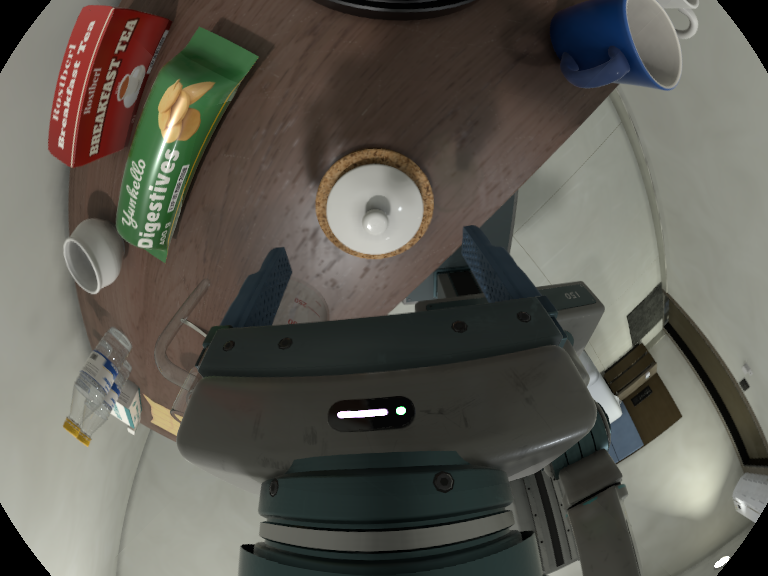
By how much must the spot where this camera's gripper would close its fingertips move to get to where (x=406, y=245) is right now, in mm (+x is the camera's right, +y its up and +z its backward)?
(26, 14, -74)

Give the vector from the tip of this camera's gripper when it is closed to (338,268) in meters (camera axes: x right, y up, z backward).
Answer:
(-0.039, -0.005, -0.099)

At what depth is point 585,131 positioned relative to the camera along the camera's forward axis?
81.9 centimetres

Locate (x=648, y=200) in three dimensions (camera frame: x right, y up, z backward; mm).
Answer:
(1645, 544, -993)

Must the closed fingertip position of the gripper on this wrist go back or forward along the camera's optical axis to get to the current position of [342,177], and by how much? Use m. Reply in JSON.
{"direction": "forward", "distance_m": 0.025}

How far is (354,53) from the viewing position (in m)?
0.14

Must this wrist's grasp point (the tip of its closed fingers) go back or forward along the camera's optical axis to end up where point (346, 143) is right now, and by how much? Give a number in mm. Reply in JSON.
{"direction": "forward", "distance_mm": 28}

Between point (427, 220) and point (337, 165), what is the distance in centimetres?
8.9

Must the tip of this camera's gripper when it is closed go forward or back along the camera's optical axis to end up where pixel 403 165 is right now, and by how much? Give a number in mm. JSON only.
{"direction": "forward", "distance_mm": 30}

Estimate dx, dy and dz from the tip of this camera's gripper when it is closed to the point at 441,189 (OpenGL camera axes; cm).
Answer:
(5.6, 6.1, -5.4)

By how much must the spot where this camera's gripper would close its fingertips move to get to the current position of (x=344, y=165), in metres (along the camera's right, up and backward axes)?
(-0.025, 0.071, -0.028)

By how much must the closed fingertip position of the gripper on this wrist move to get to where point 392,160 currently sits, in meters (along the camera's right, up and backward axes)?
(0.013, 0.075, -0.028)

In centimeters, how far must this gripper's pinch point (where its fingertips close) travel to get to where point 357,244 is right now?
6.0

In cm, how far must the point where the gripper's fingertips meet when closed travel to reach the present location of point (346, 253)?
9.4

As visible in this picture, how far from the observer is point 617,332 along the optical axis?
1732 mm

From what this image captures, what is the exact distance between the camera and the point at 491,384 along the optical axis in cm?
5.5

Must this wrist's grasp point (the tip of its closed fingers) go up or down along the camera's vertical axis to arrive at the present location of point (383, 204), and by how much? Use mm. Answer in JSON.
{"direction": "up", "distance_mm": 39}

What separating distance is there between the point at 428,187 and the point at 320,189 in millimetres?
88

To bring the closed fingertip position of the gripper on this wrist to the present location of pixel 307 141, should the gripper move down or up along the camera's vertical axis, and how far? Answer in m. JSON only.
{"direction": "up", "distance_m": 0.094}

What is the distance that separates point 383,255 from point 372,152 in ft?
0.31
